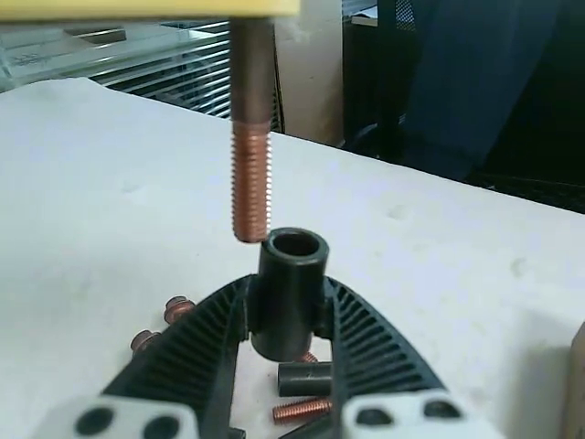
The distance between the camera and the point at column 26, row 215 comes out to 36.5 centimeters.
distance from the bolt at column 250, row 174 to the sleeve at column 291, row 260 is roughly 2.9 centimeters
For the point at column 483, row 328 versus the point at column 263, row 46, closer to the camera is the point at column 263, row 46.
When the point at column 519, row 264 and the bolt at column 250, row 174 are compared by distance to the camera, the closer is the bolt at column 250, row 174.
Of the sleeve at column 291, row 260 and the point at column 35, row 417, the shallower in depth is the sleeve at column 291, row 260.
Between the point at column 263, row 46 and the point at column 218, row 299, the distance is 6.7 centimeters.
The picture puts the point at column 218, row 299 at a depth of 11.5 centimeters.
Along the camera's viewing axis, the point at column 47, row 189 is 40.4 centimeters out.
